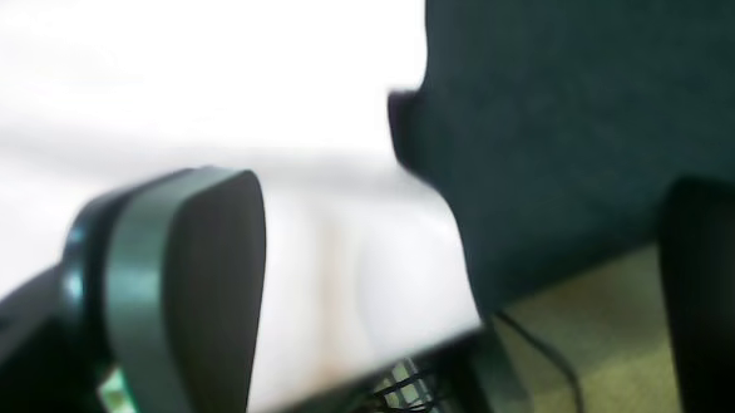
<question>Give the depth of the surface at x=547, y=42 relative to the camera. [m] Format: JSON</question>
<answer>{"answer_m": 0.140}</answer>
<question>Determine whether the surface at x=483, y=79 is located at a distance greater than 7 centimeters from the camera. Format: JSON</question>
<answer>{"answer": true}</answer>
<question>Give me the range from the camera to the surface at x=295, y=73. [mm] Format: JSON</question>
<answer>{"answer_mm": 160}</answer>
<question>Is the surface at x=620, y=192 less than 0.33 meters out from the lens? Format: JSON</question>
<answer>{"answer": true}</answer>
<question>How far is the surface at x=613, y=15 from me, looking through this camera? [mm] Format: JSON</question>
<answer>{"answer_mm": 135}</answer>
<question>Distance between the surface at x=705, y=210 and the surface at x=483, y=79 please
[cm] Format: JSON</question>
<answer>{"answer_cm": 7.2}</answer>
